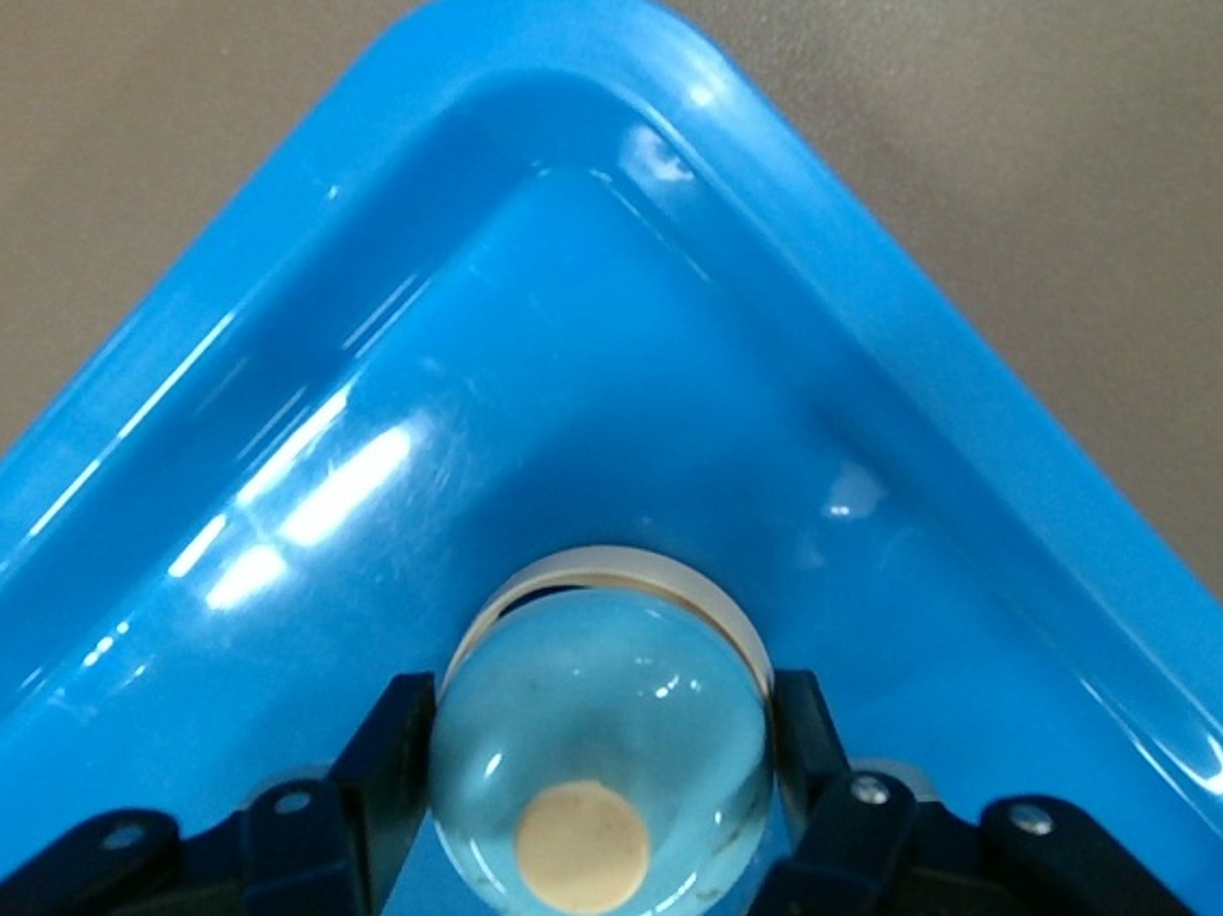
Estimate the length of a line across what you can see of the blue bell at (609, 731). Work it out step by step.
Physical span ≈ 5.3 cm
Edge pixels: (433, 731), (772, 731)
Apparent span = 772 - 433 = 339 px
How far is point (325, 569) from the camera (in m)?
0.16
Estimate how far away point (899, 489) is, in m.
0.15
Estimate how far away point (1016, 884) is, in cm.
9.6
